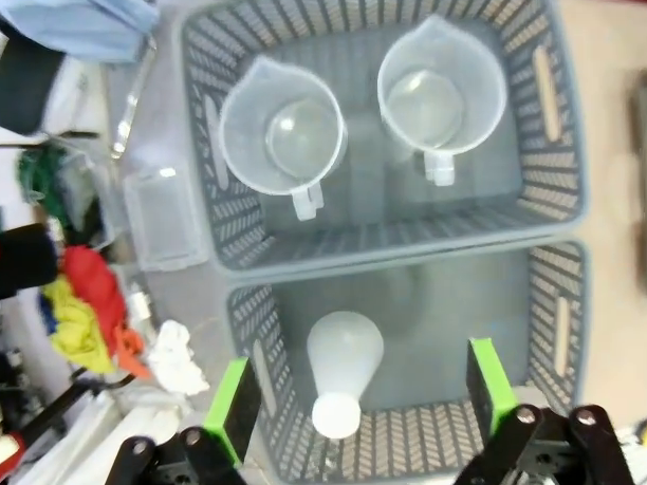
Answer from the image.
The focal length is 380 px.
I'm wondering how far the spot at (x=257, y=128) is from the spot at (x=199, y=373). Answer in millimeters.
Best guess: 1318 millimeters.

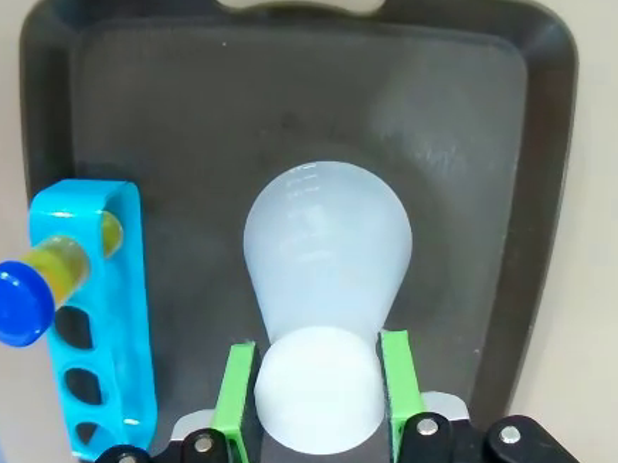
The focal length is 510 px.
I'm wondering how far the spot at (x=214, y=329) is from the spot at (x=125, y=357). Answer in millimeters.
Best guess: 59 millimeters.

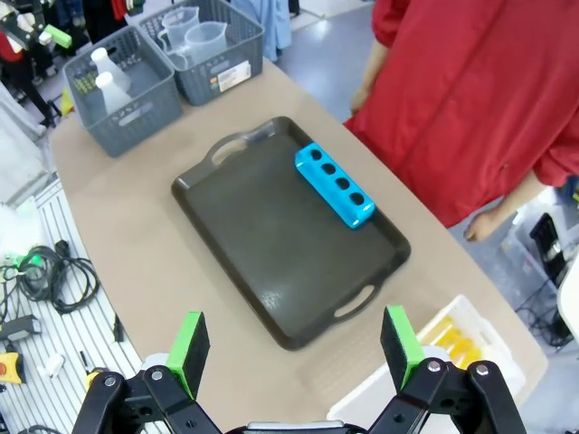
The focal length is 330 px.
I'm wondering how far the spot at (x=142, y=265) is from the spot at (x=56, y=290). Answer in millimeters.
Best guess: 341 millimeters.

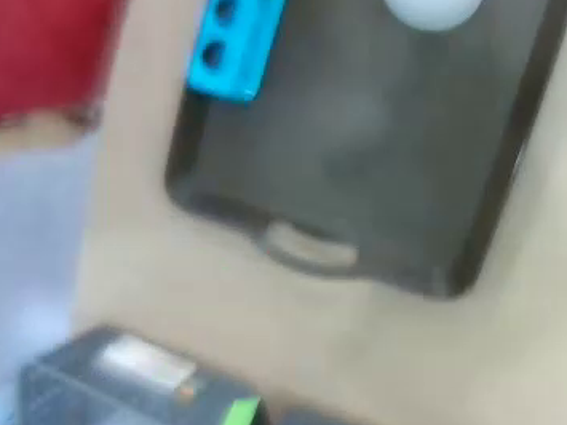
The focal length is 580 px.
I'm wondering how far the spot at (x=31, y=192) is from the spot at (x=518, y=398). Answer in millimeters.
Best guess: 1614 millimeters.

